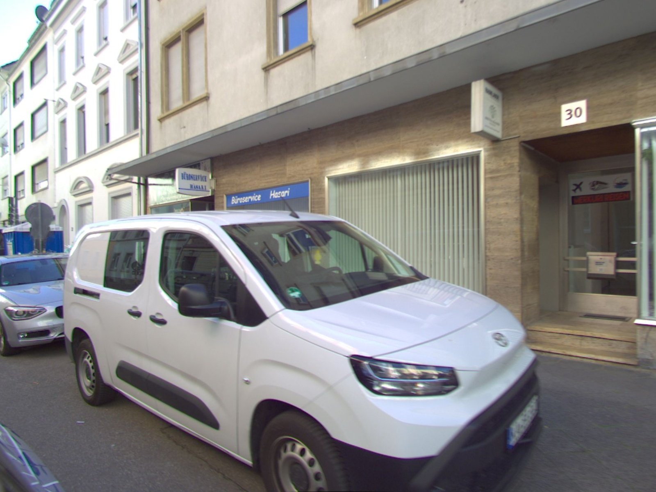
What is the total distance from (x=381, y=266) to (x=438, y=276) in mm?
461

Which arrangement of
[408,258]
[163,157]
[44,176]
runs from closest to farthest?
[408,258]
[163,157]
[44,176]

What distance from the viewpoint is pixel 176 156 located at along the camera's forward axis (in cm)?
1002

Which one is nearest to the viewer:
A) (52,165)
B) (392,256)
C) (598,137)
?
(392,256)

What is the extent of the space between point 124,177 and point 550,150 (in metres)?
12.7

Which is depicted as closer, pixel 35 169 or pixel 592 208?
pixel 592 208

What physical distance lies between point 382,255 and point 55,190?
21267 mm

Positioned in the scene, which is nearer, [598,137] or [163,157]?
[598,137]

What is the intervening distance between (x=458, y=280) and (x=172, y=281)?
367 centimetres

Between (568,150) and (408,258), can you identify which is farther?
(568,150)

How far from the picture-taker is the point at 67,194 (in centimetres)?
1849

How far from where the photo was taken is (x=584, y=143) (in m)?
6.05

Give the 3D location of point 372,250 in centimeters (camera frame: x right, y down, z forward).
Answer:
(36, 4, 326)

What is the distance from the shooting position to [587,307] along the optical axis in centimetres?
613

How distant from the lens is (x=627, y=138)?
5.61 meters

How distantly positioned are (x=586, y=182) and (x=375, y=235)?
4484 mm

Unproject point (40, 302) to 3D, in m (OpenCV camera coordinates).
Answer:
(-4.05, 0.77, 5.92)

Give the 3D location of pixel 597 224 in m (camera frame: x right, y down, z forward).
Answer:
(4.06, -0.32, 6.03)

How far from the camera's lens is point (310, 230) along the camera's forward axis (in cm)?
286

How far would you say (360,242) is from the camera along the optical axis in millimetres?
3281

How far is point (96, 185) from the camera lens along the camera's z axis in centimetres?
1592

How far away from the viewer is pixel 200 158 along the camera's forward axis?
10.3 meters

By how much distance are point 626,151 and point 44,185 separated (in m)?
24.7
